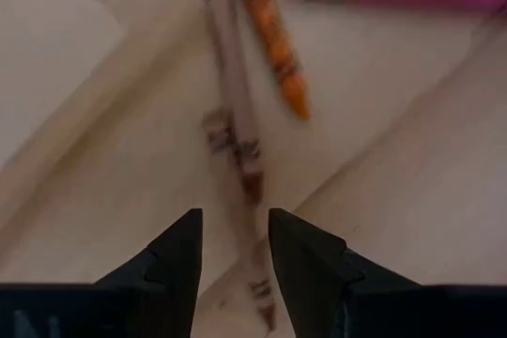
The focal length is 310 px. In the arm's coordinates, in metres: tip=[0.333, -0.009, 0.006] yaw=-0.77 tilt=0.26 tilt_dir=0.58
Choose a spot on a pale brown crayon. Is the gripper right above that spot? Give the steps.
Pale brown crayon: pixel (239, 192)
Spot straight below the gripper: (235, 215)
Error right in the picture ≈ 0.002 m
Error up in the picture ≈ 0.010 m
Picture right, in the arm's axes = (cos(yaw), sin(yaw)) = (cos(-0.77), sin(-0.77)) = (0.718, -0.696)
Picture up, in the arm's axes = (-sin(yaw), cos(yaw)) = (0.696, 0.718)
Move = error right × picture right + error up × picture up = 0.002 × (0.718, -0.696) + 0.010 × (0.696, 0.718) = (0.008, 0.006) m
Target = tip + move = (0.333, -0.009) + (0.008, 0.006) = (0.341, -0.003) m
Distance to move = √(0.008² + 0.006²) = 0.010 m
Lined up (within 0.02 m)? 0.010 < 0.02, so yes
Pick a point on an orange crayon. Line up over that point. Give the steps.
Orange crayon: pixel (280, 56)
Spot straight below the gripper: (235, 215)
Error right in the picture ≈ 0.015 m
Error up in the picture ≈ 0.061 m
Picture right, in the arm's axes = (cos(yaw), sin(yaw)) = (cos(-0.77), sin(-0.77)) = (0.718, -0.696)
Picture up, in the arm's axes = (-sin(yaw), cos(yaw)) = (0.696, 0.718)
Move = error right × picture right + error up × picture up = 0.015 × (0.718, -0.696) + 0.061 × (0.696, 0.718) = (0.053, 0.033) m
Target = tip + move = (0.333, -0.009) + (0.053, 0.033) = (0.386, 0.024) m
Distance to move = √(0.053² + 0.033²) = 0.062 m
Lined up already (within 0.02 m)? 0.062 ≥ 0.02, so no
